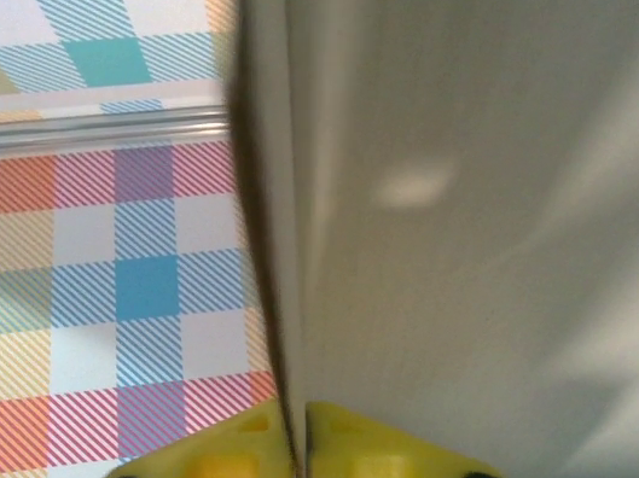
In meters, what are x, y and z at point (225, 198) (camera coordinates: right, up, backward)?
(-0.140, 0.060, -0.701)

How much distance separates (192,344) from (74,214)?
0.858ft

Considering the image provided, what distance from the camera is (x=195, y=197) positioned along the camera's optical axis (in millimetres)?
696

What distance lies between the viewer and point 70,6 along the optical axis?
504mm

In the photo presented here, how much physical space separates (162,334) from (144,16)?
0.398 m

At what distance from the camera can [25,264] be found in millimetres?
643

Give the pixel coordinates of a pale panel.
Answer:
(455, 197)

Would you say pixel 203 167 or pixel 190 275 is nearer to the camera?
pixel 190 275

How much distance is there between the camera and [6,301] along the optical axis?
2.051ft

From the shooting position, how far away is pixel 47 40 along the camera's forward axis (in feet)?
1.779

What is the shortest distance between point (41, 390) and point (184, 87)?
0.452 metres

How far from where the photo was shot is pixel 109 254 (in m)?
0.659

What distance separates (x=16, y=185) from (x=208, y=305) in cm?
34.2

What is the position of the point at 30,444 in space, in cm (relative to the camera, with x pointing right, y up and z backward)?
(-36.7, -26.2, -57.4)

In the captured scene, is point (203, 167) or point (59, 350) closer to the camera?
point (59, 350)

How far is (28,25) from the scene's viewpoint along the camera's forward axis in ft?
1.704

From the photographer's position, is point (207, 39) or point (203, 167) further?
point (203, 167)

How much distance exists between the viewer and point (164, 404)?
0.604 meters
